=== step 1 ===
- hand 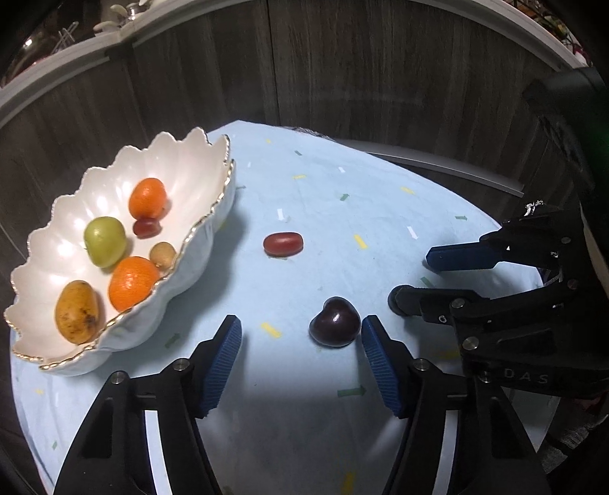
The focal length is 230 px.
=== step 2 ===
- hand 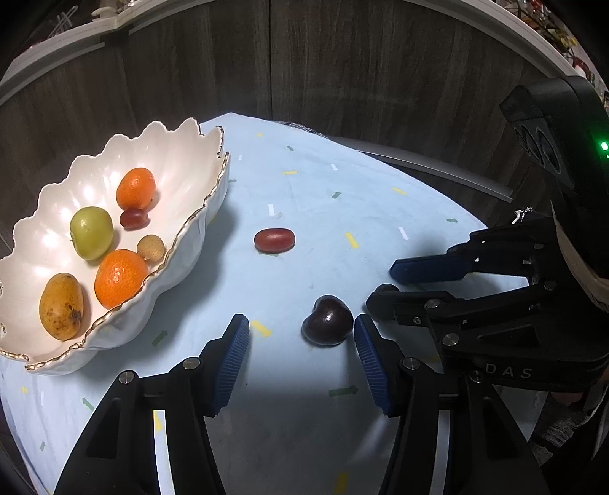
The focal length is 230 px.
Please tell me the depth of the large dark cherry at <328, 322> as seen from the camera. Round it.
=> 5in
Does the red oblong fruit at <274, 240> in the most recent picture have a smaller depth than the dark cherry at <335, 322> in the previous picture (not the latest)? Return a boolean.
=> false
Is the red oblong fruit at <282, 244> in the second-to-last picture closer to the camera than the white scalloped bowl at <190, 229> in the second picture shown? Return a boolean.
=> false
